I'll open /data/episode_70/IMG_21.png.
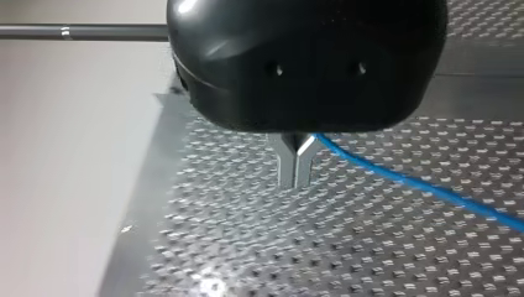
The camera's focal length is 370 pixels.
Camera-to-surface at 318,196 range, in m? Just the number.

0.426

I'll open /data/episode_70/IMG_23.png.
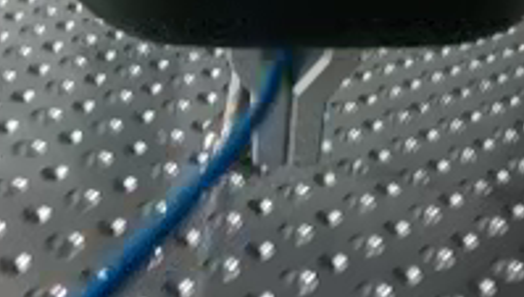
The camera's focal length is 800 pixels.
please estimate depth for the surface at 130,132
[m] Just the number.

0.253

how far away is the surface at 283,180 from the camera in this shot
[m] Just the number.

0.246

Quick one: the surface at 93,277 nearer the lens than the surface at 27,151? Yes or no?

yes

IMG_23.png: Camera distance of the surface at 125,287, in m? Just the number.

0.195

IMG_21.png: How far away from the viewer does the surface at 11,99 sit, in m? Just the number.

0.615

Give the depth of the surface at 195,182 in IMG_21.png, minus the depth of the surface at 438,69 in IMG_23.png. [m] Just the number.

0.120

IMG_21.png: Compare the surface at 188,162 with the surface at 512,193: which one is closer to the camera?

surface at 512,193

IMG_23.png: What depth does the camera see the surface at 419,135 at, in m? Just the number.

0.287

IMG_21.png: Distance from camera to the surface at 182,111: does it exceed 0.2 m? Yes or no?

yes

